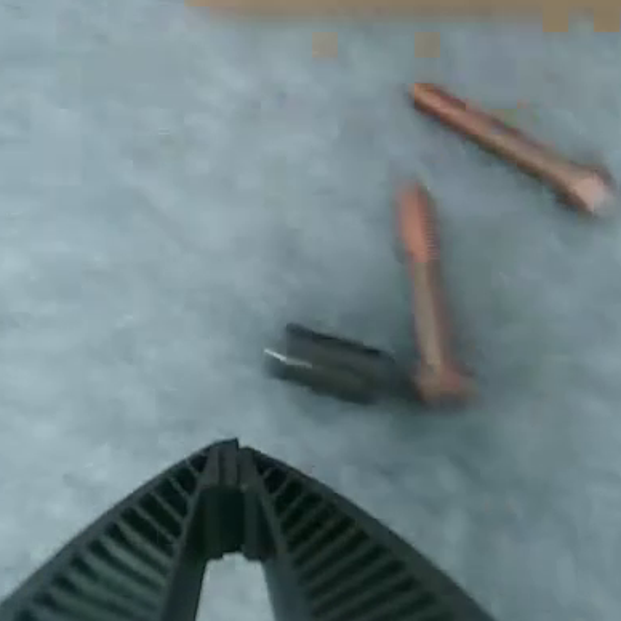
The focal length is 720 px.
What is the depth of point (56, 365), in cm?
23.6
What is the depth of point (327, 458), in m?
0.23
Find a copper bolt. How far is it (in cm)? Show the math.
Position in the image: (583, 186)
Edge pixels: (412, 101), (612, 201)
Size in the image = √((612 - 412)² + (201 - 101)²) = 224 px
Physical size ≈ 7.4 cm
Distance = focal length · physical size / size in the image = 720 · 7.4 / 224 = 23.8 cm
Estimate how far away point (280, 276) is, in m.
0.24
